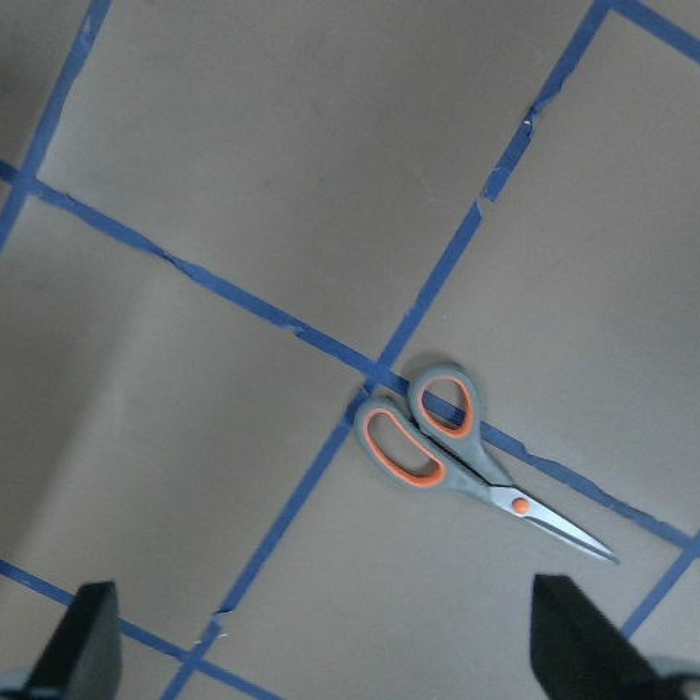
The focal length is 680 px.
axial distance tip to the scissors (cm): 26.0
